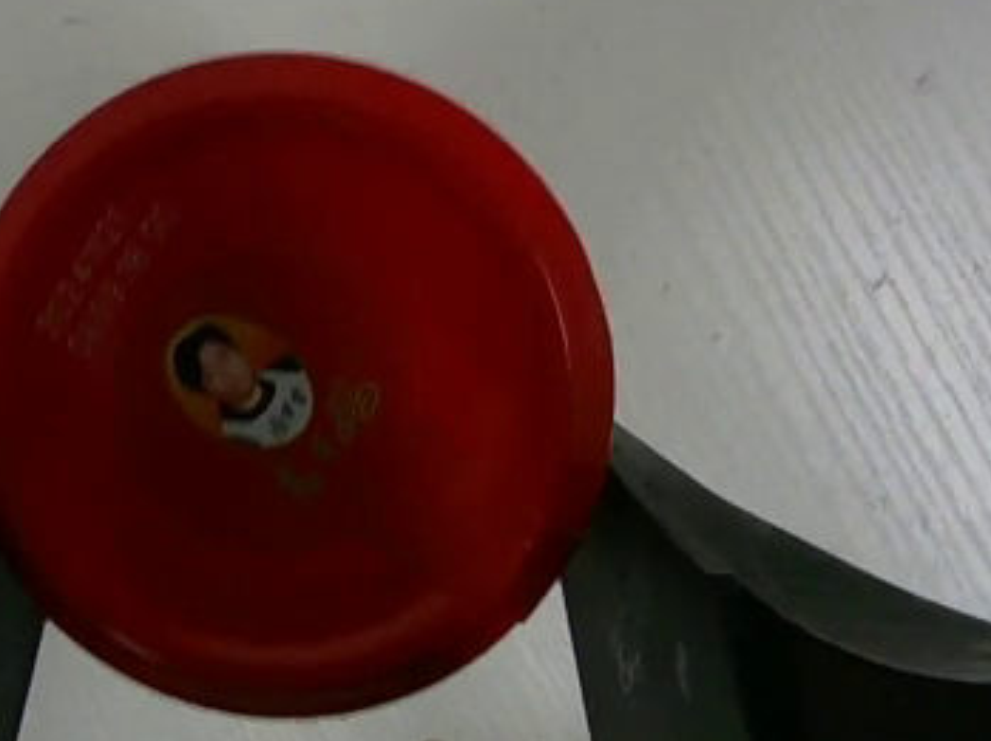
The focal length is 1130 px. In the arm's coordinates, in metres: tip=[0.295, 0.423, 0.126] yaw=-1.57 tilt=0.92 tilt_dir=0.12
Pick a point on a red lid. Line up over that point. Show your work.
Red lid: at (288, 347)
Going straight down, the gripper lands at: (307, 431)
Error right in the picture ≈ 0.005 m
Error up in the picture ≈ 0.011 m
Picture right, in the arm's axes = (cos(yaw), sin(yaw)) = (cos(-1.57), sin(-1.57)) = (0.001, -1.000)
Picture up, in the arm's axes = (-sin(yaw), cos(yaw)) = (1.000, 0.001)
Move = error right * picture right + error up * picture up = 0.005 * (0.001, -1.000) + 0.011 * (1.000, 0.001) = (0.011, -0.005) m
Target = tip + move = (0.295, 0.423) + (0.011, -0.005) = (0.306, 0.418) m
Distance to move = sqrt(0.011^2 + (-0.005)^2) = 0.012 m
Lined up before the move (within 0.02 m)? 0.012 < 0.02, so yes
